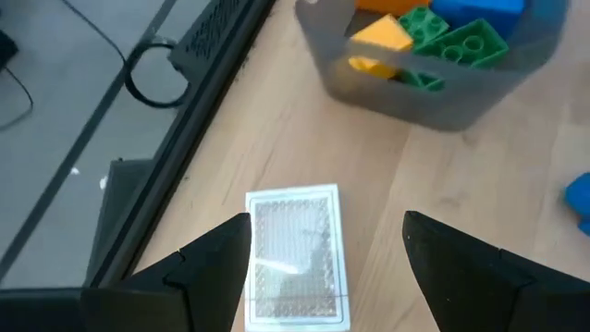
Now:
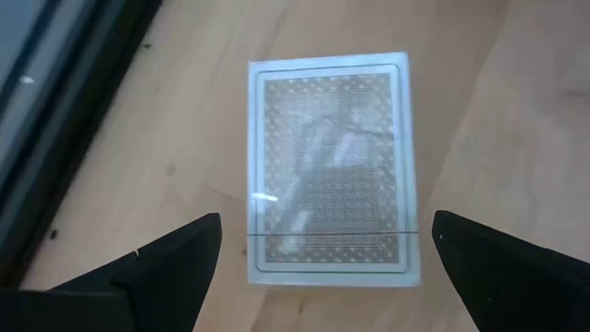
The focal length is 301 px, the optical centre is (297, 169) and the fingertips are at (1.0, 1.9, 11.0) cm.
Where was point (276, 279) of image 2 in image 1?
[262, 328]
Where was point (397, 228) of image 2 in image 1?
[334, 294]
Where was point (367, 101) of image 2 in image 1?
[314, 214]
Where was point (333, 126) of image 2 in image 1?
[294, 229]
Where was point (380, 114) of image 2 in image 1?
[322, 221]
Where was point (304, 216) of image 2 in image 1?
[279, 287]
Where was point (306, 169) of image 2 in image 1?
[279, 257]
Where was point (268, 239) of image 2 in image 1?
[257, 301]
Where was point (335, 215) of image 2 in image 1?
[297, 285]
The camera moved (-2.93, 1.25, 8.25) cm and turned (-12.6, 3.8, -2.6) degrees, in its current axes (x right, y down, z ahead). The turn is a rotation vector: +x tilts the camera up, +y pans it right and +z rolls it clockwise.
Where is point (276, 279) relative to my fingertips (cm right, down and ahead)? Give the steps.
Same point in image 1: (262, 328)
Lens distortion: small
Corrected for the turn = (262, 328) rotated by (12.6, -3.8, 2.6) degrees = (240, 250)
Disparity in x = 240 - 276 = -36 px
Pixels from centre = 240 - 297 = -57 px
Depth = (focal length · move right - pixels from centre · move ahead) / disparity = (301 · (-2.93) - (-57) · 8.25) / (-36) = (-881.93 - (-470.25)) / (-36) = -411.68 / (-36) = 11.4 cm
Right of the camera = (x - centre x) · depth / focal length = (276 - 297) · 11.4 / 301 = -0.8 cm
Down from the camera = (y - centre y) · depth / focal length = (279 - 169) · 11.4 / 301 = 4.2 cm
From the fingertips = (right, down, depth) - fingertips = (-0.8, 4.2, 11.4) - (1.0, 1.9, 11.0) = (-1.8, 2.3, 0.4) cm
Is that point where the fingertips would close? no
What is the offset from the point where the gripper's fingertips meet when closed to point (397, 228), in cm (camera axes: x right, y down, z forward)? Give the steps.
Same point in image 1: (334, 294)
Lens distortion: small
Corrected for the turn = (334, 294) rotated by (12.6, -3.8, 2.6) degrees = (308, 222)
Disparity in x = 308 - 397 = -89 px
Pixels from centre = 308 - 297 = 11 px
Depth = (focal length · move right - pixels from centre · move ahead) / disparity = (301 · (-2.93) - 11 · 8.25) / (-89) = (-881.93 - 90.75) / (-89) = -972.68 / (-89) = 10.9 cm
Right of the camera = (x - centre x) · depth / focal length = (397 - 297) · 10.9 / 301 = 3.6 cm
Down from the camera = (y - centre y) · depth / focal length = (228 - 169) · 10.9 / 301 = 2.1 cm
From the fingertips = (right, down, depth) - fingertips = (3.6, 2.1, 10.9) - (1.0, 1.9, 11.0) = (2.6, 0.2, -0.1) cm
Is that point where the fingertips would close? maybe
